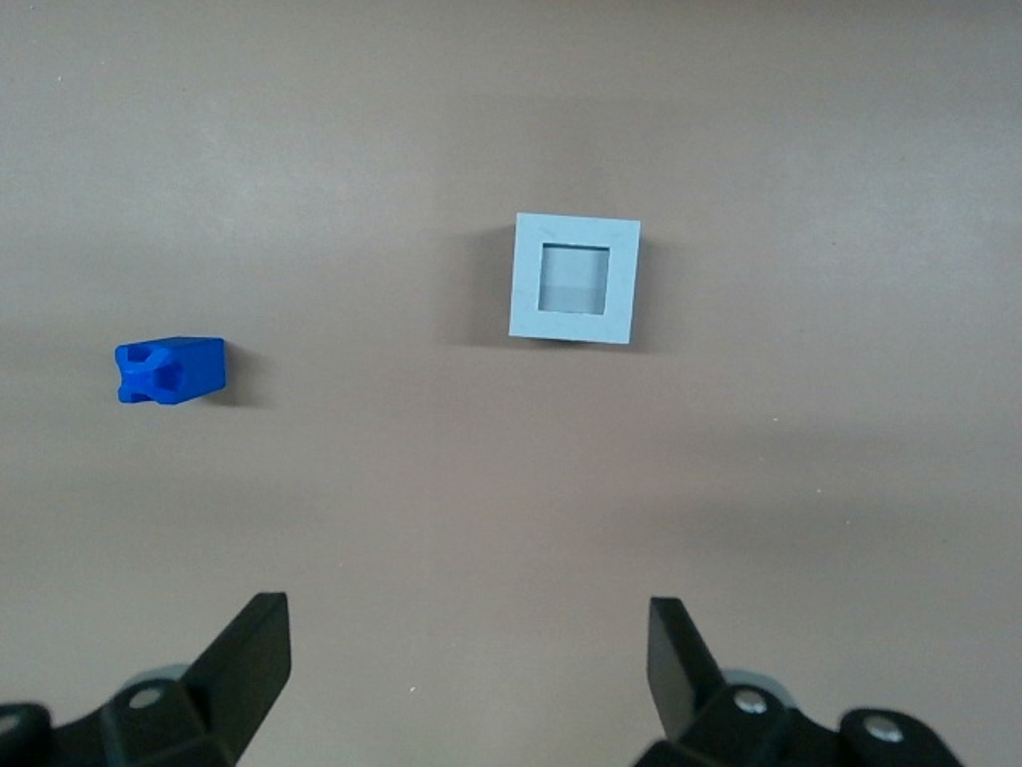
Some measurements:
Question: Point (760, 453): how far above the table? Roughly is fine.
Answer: Its height is 0.00 m.

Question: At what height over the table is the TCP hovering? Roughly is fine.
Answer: The tips are 0.40 m up.

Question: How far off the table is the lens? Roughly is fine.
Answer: It's 0.54 m up.

